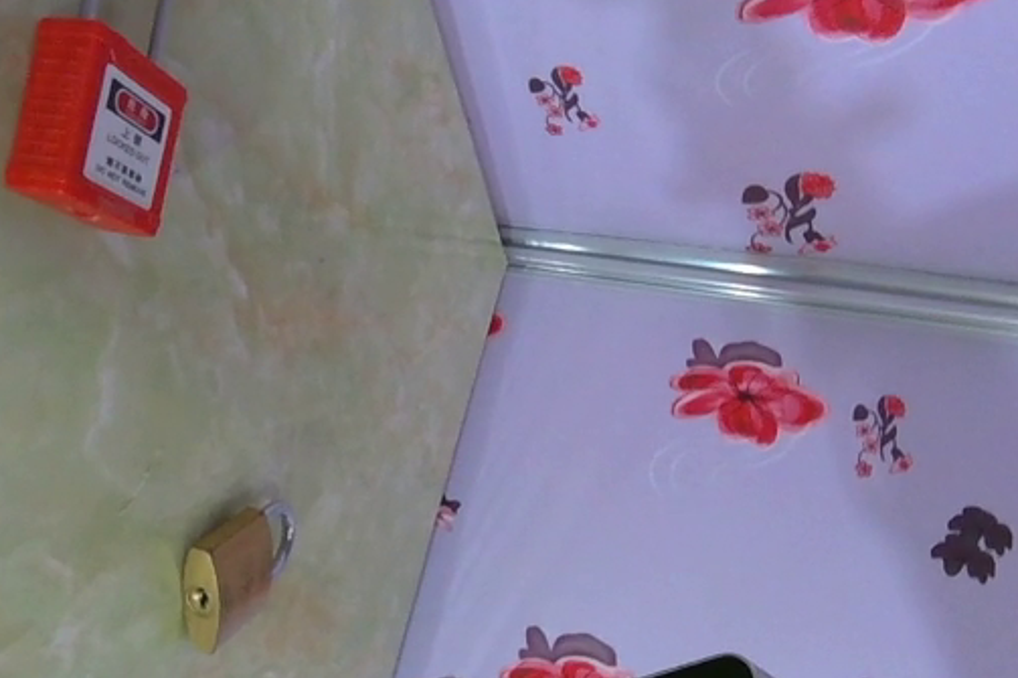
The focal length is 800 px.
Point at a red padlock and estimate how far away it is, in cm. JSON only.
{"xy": [100, 124], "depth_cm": 20.3}
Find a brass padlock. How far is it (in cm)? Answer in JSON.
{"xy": [233, 563], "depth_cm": 31.5}
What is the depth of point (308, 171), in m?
0.346
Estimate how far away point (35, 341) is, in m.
0.222
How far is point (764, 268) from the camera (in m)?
0.653
